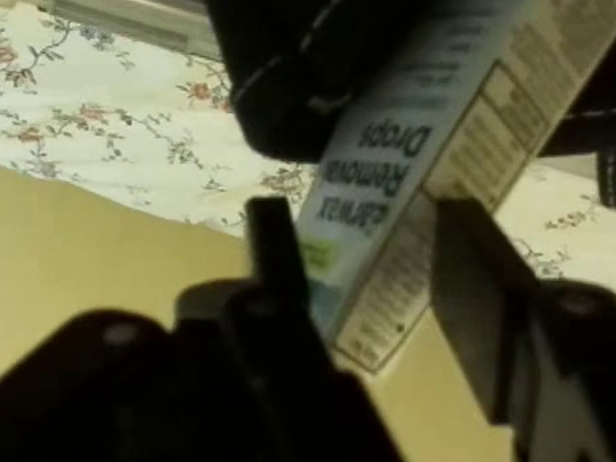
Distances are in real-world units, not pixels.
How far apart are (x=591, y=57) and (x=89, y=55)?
575 mm

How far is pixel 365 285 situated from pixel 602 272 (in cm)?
77.5

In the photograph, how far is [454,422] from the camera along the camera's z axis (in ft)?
3.552

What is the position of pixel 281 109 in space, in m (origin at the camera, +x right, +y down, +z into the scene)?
(-0.006, -0.025, 0.203)

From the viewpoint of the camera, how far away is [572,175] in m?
0.756

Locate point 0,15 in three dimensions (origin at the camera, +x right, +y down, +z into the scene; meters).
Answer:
(-0.227, -0.159, 0.694)

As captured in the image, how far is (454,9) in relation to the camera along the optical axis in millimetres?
192

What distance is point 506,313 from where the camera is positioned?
140mm

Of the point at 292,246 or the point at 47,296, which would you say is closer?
the point at 292,246

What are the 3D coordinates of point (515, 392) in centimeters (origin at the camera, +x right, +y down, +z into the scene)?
(2.8, 2.2, 14.1)

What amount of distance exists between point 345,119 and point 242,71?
24 mm

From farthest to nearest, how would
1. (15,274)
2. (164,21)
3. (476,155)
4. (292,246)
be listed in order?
(15,274) > (164,21) > (476,155) > (292,246)

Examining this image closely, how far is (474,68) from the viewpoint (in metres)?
0.177

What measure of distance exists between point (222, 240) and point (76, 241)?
0.519 feet

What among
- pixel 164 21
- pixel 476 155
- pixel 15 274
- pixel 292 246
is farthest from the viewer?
pixel 15 274

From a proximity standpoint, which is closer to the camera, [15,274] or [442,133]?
[442,133]

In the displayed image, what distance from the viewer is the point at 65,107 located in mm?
780

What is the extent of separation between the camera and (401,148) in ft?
0.583

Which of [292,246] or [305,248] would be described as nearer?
[292,246]

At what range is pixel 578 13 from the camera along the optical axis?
0.185m

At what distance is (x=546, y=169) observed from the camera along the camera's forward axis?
754 millimetres

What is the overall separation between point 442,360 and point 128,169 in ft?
1.404
